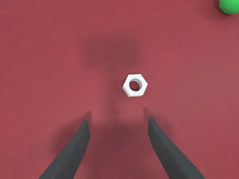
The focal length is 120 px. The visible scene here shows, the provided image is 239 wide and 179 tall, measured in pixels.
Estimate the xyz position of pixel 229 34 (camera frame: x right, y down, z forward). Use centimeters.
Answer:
(16.7, -8.3, 18.1)

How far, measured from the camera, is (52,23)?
0.17 m

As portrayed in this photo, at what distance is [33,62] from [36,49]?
0.02m

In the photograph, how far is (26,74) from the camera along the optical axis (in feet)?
0.50

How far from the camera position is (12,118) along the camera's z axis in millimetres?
142

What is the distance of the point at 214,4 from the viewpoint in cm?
18.9

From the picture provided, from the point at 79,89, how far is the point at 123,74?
0.06 meters

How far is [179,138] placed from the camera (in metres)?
0.15

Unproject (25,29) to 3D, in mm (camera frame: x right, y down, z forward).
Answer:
(-122, -78, 161)

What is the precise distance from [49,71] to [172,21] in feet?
0.61

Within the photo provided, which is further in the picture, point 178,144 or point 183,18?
point 183,18

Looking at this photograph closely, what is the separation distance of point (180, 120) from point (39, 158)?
0.570 ft

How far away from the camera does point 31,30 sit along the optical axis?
0.16 meters

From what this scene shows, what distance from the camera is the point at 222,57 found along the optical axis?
0.17 meters

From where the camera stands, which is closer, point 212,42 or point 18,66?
point 18,66

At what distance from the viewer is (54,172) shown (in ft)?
0.24
